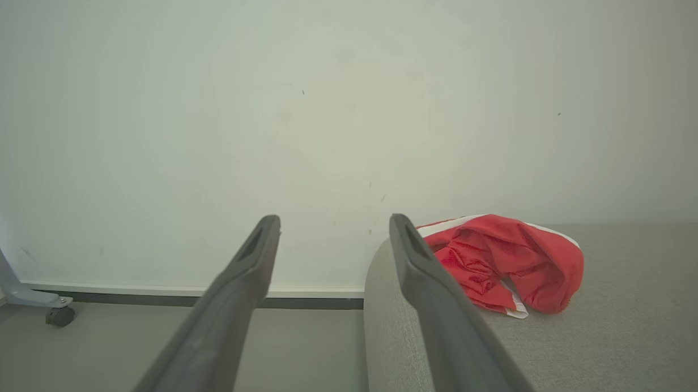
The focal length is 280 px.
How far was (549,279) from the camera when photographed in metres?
0.30

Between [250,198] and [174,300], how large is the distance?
43.7cm

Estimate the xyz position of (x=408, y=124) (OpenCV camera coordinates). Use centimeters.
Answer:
(13.1, -16.2, 63.4)

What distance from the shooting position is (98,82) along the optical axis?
624 mm

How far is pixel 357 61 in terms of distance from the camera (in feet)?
1.96

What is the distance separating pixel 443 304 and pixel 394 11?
0.64 meters

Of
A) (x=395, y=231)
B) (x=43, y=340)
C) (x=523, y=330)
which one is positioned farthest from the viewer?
(x=43, y=340)

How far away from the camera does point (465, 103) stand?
24.31 inches

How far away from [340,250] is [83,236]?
748 millimetres

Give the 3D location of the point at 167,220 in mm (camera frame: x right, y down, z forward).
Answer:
(-492, 66, 732)

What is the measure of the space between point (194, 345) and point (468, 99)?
673 mm

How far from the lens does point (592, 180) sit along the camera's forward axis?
2.176ft

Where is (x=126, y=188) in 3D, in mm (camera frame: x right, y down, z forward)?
(-586, -21, 705)

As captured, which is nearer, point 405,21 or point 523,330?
point 523,330

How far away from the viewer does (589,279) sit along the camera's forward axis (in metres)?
0.37

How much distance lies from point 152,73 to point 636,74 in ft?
3.46

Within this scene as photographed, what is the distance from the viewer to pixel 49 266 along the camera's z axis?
79.3 centimetres

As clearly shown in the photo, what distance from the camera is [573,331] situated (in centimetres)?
28.3

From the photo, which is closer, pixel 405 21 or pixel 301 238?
pixel 405 21

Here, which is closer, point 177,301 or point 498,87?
point 498,87

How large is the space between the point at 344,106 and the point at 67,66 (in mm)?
648

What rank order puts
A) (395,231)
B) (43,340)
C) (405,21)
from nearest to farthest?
(395,231)
(405,21)
(43,340)

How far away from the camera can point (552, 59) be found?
1.920ft
